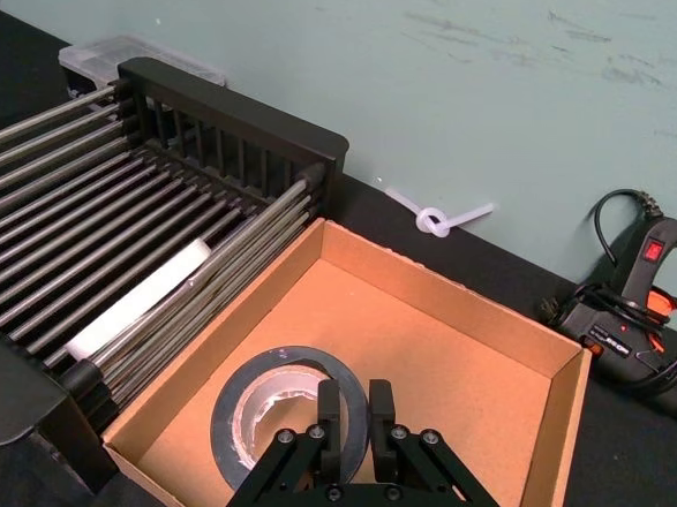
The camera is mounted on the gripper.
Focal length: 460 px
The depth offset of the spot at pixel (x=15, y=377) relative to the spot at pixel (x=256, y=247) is -0.101 m.
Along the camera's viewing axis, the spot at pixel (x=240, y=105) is 0.346 m out.
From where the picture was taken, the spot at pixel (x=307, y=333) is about 0.310 m away.
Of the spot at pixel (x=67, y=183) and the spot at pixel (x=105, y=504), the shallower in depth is the spot at pixel (x=105, y=504).
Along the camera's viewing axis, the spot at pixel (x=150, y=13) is 0.486 m out.
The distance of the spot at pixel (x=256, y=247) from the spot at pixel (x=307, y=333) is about 0.072 m.
